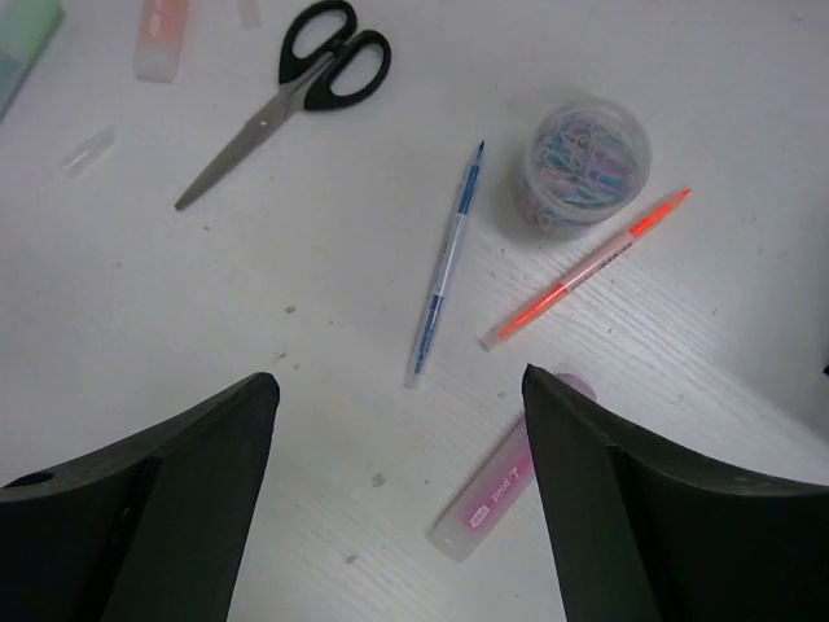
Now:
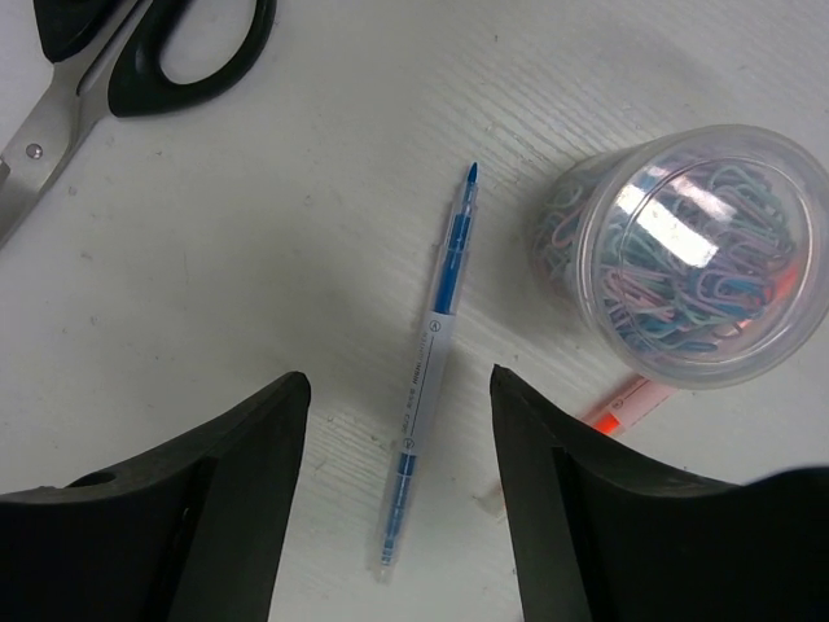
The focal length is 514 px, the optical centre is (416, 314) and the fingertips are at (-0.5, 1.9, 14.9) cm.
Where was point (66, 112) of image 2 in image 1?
[281, 106]
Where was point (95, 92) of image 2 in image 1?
[297, 97]
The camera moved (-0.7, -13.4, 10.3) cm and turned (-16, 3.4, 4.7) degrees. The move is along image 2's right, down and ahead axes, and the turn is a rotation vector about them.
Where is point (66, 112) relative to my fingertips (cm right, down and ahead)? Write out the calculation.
Same point in image 1: (281, 106)
Lens distortion: small
Corrected for the turn = (281, 106) rotated by (16, -3.4, -4.7) degrees = (194, -78)
Disparity in y = -78 − 112 = -190 px
Pixels from centre = -78 − 314 = -392 px
Depth = (focal length × move down − pixels from centre × move ahead) ÷ disparity = (514 × (-13.4) − (-392) × 10.3) ÷ (-190) = (-6887.6 − (-4037.6)) ÷ (-190) = -2850 ÷ (-190) = 15.0 cm
Right of the camera ≈ -10.4 cm
Down from the camera ≈ -6.0 cm
From the fingertips = (right, down, depth) − fingertips = (-10.4, -6.0, 15.0) − (-0.5, 1.9, 14.9) = (-9.9, -7.9, 0.1) cm
Between the fingers? no
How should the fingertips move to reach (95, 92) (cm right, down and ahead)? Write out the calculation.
Same point in image 1: (297, 97)
Lens distortion: small
Corrected for the turn = (297, 97) rotated by (16, -3.4, -4.7) degrees = (211, -92)
Disparity in y = -92 − 92 = -184 px
Pixels from centre = -92 − 314 = -406 px
Depth = (focal length × move down − pixels from centre × move ahead) ÷ disparity = (514 × (-13.4) − (-406) × 10.3) ÷ (-184) = (-6887.6 − (-4181.8)) ÷ (-184) = -2705.8 ÷ (-184) = 14.7 cm
Right of the camera = (x − centre x) × depth ÷ focal length = (95 − 416) × 14.7 ÷ 514 = -9.2 cm
Down from the camera = (y − centre y) × depth ÷ focal length = (92 − 314) × 14.7 ÷ 514 = -6.3 cm
From the fingertips = (right, down, depth) − fingertips = (-9.2, -6.3, 14.7) − (-0.5, 1.9, 14.9) = (-8.7, -8.2, -0.2) cm
Between the fingers? no
